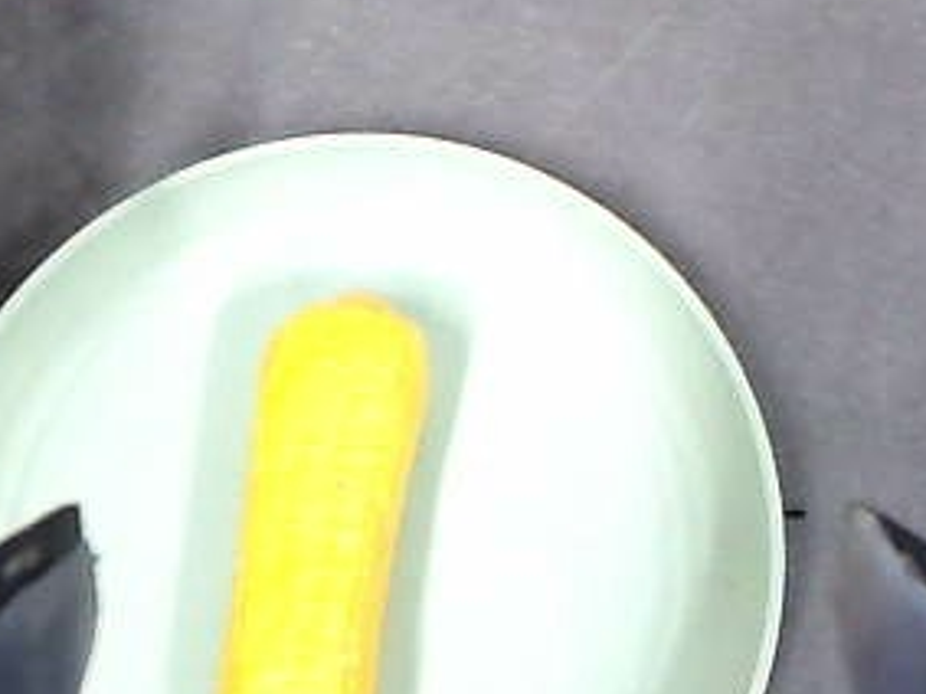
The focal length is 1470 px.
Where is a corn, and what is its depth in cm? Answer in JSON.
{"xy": [309, 594], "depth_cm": 31.8}
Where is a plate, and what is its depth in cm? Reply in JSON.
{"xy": [610, 463], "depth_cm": 36.3}
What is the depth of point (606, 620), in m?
0.35
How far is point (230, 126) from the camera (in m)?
0.41
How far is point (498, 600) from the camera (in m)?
0.35
